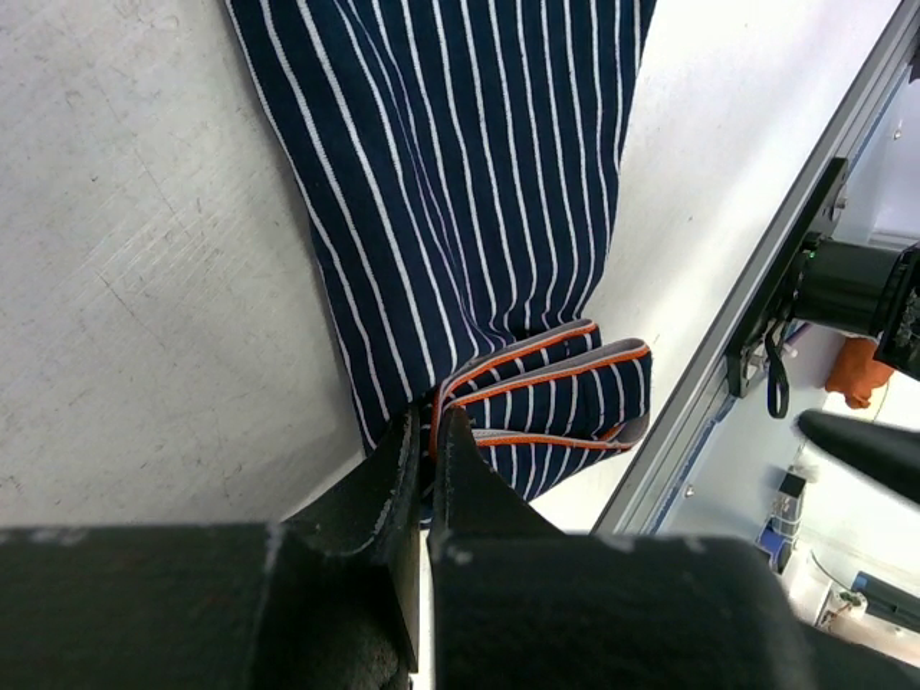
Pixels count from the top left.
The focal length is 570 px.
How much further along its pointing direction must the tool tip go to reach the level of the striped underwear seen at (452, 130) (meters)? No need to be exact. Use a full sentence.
Moving straight along its axis, the tool tip reaches the level of the striped underwear seen at (452, 130) after 0.04 m.
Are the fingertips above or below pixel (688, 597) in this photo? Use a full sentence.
In the photo, the fingertips are above pixel (688, 597).
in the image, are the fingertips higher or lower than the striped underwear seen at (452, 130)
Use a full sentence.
The fingertips are lower in the image.
